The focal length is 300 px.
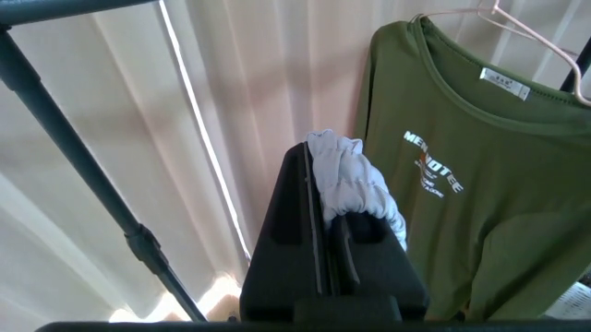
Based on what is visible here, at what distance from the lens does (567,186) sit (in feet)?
1.136

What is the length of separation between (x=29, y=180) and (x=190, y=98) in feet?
1.205

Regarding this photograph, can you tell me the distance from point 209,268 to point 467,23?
1021 mm

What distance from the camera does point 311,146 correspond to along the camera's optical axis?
12.6cm

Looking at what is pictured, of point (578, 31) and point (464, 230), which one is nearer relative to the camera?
point (464, 230)

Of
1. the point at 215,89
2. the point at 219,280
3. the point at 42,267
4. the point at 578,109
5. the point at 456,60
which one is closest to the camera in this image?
the point at 578,109

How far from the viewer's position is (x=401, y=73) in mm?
484

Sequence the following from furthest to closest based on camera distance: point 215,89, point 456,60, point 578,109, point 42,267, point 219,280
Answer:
1. point 219,280
2. point 42,267
3. point 215,89
4. point 456,60
5. point 578,109

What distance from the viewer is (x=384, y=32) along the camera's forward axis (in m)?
0.486

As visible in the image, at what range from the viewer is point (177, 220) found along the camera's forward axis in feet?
2.636

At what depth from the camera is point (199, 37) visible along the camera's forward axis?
0.506 m

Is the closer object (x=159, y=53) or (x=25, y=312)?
(x=159, y=53)

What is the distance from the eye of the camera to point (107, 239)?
2.558 ft

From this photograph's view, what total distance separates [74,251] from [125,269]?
6.52 inches

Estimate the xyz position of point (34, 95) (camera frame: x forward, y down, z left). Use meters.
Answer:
(0.239, -0.057, 0.211)

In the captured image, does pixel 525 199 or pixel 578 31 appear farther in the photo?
pixel 578 31

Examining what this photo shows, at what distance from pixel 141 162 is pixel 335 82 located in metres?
0.462

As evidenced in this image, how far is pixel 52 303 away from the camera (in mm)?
853

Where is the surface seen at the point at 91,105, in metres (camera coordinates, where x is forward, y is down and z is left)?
(0.520, -0.106, 0.357)

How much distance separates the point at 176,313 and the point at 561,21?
4.839 feet

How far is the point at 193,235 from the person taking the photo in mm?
875

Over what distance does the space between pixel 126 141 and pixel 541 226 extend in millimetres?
706

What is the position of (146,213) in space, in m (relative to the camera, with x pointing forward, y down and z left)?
(0.732, 0.119, 0.365)
